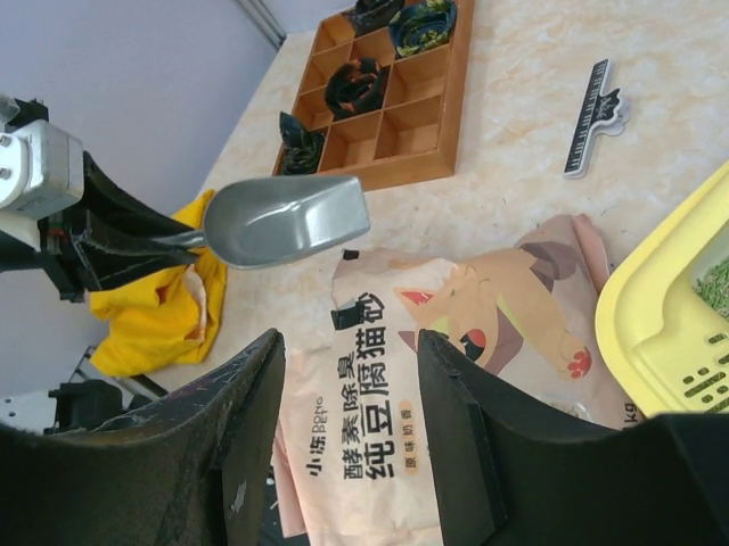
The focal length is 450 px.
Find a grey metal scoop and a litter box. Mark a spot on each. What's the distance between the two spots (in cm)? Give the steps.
Grey metal scoop: at (275, 221), depth ≈ 40.2 cm
Litter box: at (664, 341), depth ≈ 26.9 cm
Difference across the image ≈ 27.8 cm
Depth difference = 40.2 - 26.9 = 13.3 cm
Straight-line distance = sqrt(difference across the image^2 + depth difference^2) = sqrt(27.8^2 + 13.3^2) = 30.8 cm
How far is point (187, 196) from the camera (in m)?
0.88
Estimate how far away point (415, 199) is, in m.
0.55
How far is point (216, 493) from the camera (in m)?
0.07
